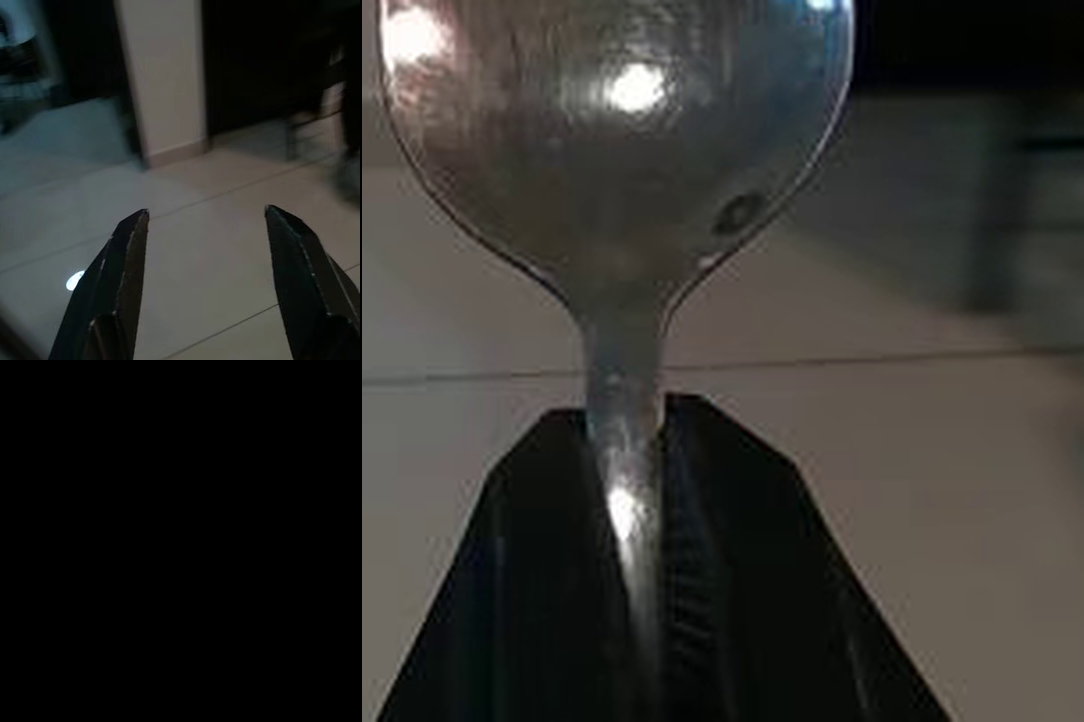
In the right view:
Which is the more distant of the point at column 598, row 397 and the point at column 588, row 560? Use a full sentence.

For the point at column 598, row 397 versus the point at column 588, row 560, the deeper object is the point at column 598, row 397.

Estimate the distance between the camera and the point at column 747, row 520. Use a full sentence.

The estimated depth of the point at column 747, row 520 from the camera is 0.089 metres.

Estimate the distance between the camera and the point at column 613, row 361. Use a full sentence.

In camera coordinates, the point at column 613, row 361 has a depth of 0.107 metres.

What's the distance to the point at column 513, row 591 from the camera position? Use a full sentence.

The z-distance from the camera to the point at column 513, row 591 is 0.079 metres.

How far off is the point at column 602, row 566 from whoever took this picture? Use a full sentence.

The camera sees the point at column 602, row 566 at a depth of 0.083 metres.

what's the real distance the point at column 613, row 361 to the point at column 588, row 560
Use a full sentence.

The point at column 588, row 560 lies at a distance from the point at column 613, row 361 of about 0.027 metres.

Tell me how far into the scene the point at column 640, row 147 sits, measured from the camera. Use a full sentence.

The point at column 640, row 147 has a depth from the camera of 0.113 metres.

